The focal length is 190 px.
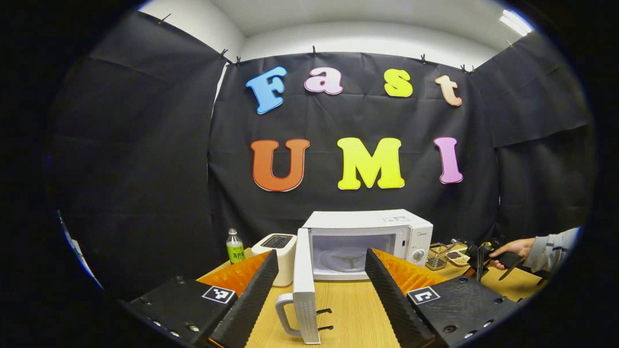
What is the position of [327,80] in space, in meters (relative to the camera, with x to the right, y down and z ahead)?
(0.089, -0.608, 0.918)

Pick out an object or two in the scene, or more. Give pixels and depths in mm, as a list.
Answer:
- white toaster [287,262]: 480 mm
- white microwave [364,231]: 466 mm
- green-labelled bottle [234,245]: 518 mm

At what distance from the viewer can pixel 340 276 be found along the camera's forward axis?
18.25 inches

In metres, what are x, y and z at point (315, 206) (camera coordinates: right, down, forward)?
(0.028, 0.173, 0.847)

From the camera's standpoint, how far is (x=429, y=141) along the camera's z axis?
0.795m

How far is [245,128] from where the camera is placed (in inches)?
36.88

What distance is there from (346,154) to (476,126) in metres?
0.903

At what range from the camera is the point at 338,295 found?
40.5 cm

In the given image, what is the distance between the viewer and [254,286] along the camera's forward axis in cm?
8.7

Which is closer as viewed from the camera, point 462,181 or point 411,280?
point 411,280

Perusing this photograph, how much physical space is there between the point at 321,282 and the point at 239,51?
1.797 metres

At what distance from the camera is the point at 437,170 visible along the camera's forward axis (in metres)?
0.760

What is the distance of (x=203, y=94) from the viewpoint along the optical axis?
0.829 meters

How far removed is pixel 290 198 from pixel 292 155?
0.239m

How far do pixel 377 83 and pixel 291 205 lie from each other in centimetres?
90.0

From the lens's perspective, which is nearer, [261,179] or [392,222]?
[392,222]

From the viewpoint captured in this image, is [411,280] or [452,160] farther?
[452,160]

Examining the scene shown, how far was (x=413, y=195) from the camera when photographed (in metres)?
0.776
